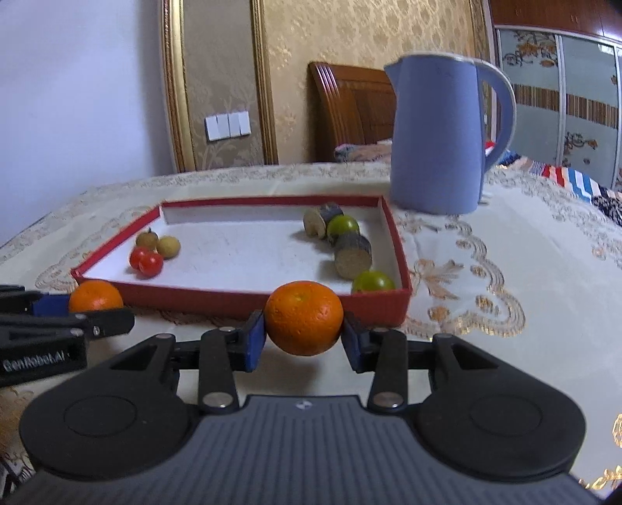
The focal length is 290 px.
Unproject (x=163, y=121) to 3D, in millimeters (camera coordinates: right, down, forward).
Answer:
(-524, -469, 925)

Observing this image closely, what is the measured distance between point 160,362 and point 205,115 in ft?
3.449

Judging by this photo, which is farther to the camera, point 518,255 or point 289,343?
point 518,255

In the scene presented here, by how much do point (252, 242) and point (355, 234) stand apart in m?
0.129

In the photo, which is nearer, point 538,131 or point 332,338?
point 332,338

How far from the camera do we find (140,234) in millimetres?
318

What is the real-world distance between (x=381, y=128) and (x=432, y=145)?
1.123 meters

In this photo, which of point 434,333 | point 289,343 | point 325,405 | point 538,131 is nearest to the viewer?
point 325,405

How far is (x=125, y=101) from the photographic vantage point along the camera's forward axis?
0.811 meters

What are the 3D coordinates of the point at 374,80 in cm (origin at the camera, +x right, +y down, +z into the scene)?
(37.1, -85.6, 129.4)

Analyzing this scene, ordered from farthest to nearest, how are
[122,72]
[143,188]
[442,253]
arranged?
[122,72] → [143,188] → [442,253]

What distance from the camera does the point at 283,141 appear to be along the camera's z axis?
1.192 meters

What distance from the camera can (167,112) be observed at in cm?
86.3

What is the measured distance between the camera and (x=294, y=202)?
1.198 feet

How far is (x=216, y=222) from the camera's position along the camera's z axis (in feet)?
1.271

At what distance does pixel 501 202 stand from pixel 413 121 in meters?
0.214

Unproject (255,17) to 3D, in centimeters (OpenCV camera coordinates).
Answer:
(-18.8, -89.6, 86.2)

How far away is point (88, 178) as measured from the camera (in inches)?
32.21

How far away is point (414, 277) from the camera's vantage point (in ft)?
0.826

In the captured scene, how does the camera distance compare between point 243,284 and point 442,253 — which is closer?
point 243,284

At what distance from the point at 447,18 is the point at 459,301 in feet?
8.206

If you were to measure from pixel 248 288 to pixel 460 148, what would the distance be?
1.067ft

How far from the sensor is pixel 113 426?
0.040 metres
